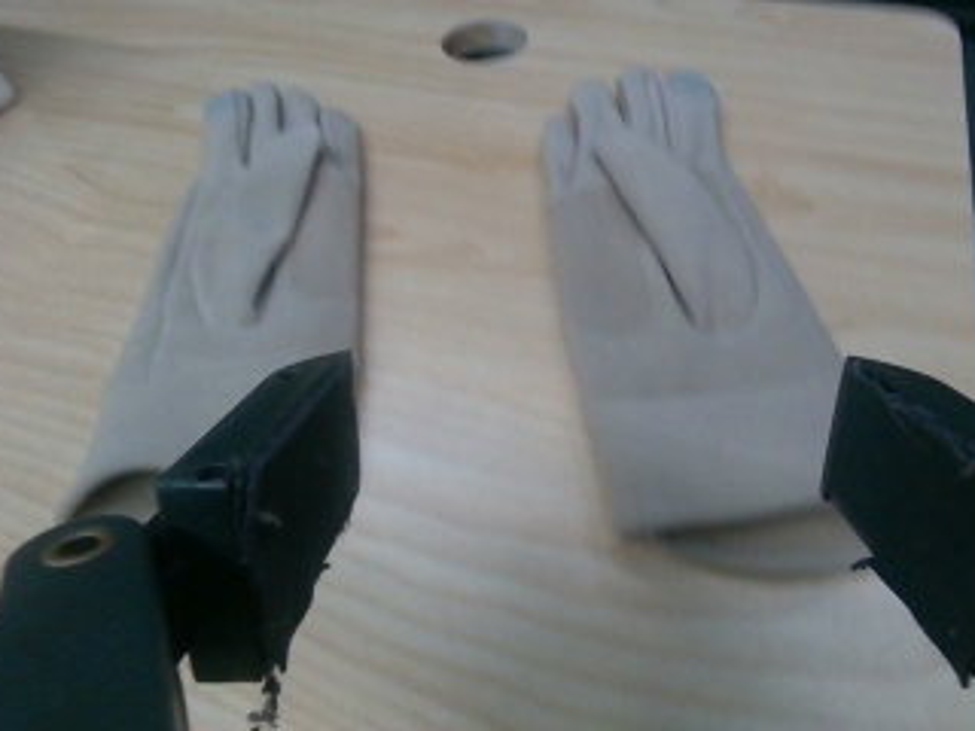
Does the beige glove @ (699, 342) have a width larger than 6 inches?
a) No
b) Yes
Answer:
a) No
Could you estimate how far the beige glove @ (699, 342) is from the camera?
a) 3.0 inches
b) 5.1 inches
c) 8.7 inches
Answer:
c) 8.7 inches
